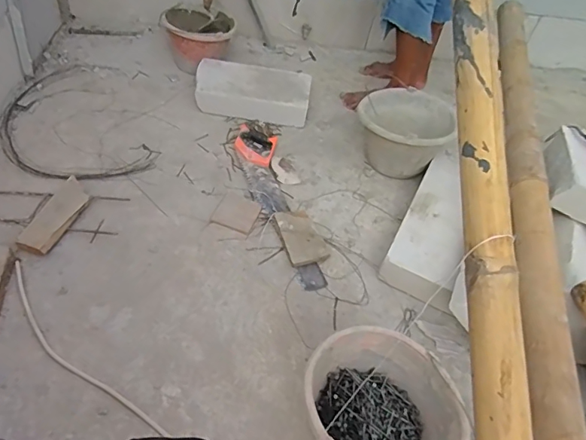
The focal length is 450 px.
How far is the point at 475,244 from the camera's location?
1.442ft

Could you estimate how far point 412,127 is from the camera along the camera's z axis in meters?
1.250

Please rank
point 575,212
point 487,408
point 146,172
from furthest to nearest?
1. point 146,172
2. point 575,212
3. point 487,408

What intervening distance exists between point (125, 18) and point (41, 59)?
1.186ft

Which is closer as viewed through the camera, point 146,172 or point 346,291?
point 346,291

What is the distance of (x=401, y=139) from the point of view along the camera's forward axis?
44.40 inches

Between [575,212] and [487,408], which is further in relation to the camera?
[575,212]

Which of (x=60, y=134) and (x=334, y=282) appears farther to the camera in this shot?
(x=60, y=134)

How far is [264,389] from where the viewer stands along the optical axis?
0.816m

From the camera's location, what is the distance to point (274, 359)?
2.817ft

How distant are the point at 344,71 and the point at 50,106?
955 millimetres

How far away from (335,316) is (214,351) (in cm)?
26.3

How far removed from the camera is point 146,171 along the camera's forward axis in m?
1.129

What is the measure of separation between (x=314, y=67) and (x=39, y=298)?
3.799 feet

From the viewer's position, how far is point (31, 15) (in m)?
1.239

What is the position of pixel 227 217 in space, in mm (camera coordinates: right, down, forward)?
(-159, -6, 1073)

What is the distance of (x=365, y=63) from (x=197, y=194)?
868 mm

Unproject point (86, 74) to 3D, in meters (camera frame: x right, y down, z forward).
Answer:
(-0.637, -0.449, 1.329)

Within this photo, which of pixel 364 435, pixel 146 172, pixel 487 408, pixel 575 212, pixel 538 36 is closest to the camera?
pixel 487 408

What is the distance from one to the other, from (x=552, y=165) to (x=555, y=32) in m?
0.894

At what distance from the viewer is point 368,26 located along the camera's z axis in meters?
1.630

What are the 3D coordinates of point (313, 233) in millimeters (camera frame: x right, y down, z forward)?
(46, 31, 1052)

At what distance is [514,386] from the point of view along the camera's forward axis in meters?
0.399
